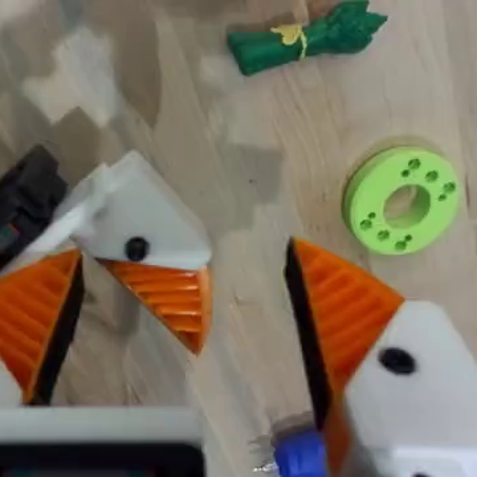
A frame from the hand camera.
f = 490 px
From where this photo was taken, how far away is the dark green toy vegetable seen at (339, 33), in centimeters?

32.3 centimeters

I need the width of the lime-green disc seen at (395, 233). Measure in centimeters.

8.6 centimeters

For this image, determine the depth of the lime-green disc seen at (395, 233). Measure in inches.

15.3 inches

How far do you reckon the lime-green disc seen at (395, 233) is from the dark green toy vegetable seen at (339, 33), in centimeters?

16.4 centimeters

